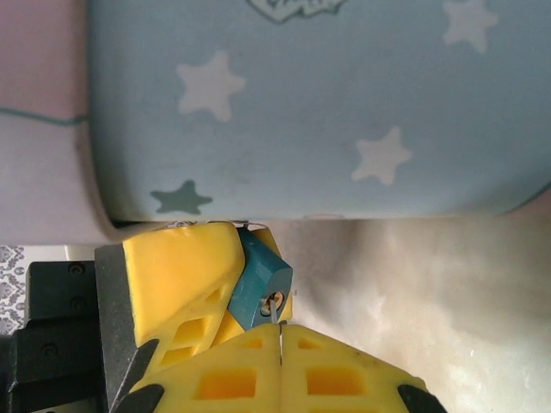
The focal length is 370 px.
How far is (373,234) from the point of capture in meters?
0.153

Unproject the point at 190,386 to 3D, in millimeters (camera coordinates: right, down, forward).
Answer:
(-15, 31, 65)

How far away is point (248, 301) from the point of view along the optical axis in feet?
0.363

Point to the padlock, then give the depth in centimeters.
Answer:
(260,283), 10.8 centimeters

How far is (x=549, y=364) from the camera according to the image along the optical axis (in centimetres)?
8.5

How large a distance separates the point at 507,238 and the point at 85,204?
9.7cm

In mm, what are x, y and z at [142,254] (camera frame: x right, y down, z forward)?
(-40, 14, 112)

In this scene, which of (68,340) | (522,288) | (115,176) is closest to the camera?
(115,176)

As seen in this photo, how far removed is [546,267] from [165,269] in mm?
98

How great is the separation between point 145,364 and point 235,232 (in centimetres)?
4.6

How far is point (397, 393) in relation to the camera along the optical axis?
61 mm

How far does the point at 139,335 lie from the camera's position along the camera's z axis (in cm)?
10.4

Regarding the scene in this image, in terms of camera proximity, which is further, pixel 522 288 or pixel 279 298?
pixel 279 298

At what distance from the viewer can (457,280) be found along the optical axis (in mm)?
111

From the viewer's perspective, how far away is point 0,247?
61.9 cm

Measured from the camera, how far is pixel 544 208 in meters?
0.079

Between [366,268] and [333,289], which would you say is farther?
[333,289]

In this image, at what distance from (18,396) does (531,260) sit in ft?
0.550

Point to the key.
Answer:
[281,326]
